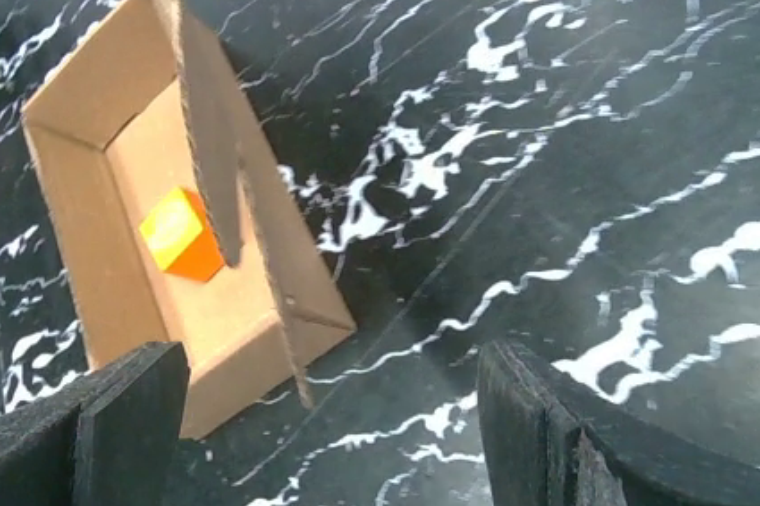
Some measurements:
1. Which side edge, right or left, would the box at x=106, y=134 leave the frame through if it took the longest horizontal path out?
right
2. Which way must the camera pan, left or right, for the orange block at x=177, y=235 to leave the frame without ever passing the middle?
right
3. Suppose a fan blew on the box at x=106, y=134 from the side that faces the centre of the picture. Which way would it get pushed, right or left?
left
